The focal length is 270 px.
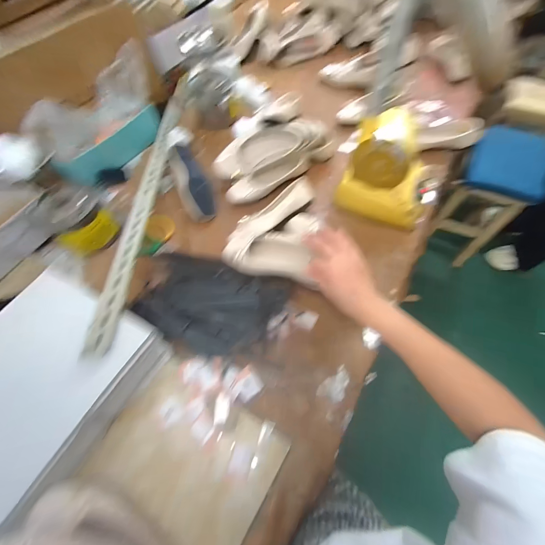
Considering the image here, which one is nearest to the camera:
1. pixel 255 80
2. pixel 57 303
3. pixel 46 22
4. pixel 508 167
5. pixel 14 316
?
pixel 14 316

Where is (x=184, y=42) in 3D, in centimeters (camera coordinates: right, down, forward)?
(-23.4, -61.1, 72.8)

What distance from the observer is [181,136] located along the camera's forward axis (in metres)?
0.804

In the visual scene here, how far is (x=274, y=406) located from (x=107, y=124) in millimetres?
857

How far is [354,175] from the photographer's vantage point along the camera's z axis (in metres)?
0.649

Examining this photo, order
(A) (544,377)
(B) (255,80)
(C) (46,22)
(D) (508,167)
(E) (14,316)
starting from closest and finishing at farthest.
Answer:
(E) (14,316), (C) (46,22), (B) (255,80), (D) (508,167), (A) (544,377)

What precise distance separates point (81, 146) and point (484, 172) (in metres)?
1.454

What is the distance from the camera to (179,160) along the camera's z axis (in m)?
0.749

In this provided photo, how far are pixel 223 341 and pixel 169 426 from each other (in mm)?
166

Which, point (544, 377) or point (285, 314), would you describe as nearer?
point (285, 314)

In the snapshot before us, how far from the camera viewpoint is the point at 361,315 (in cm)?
41.7

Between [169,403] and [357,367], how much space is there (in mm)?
349

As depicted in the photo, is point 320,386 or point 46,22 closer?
point 320,386

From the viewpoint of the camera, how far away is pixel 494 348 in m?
1.534

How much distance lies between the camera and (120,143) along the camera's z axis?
0.781 m

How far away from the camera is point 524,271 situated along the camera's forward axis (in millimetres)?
1373

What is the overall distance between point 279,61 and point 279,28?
0.111 m

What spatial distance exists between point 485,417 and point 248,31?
1340 mm

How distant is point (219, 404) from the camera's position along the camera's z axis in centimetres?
48.4

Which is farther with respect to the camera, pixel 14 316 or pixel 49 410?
pixel 49 410

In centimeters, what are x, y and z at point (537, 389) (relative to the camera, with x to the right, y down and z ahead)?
(140.0, 62.1, 144.8)

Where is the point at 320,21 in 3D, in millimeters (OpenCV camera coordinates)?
(183, -945, 1034)

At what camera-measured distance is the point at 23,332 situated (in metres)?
0.554
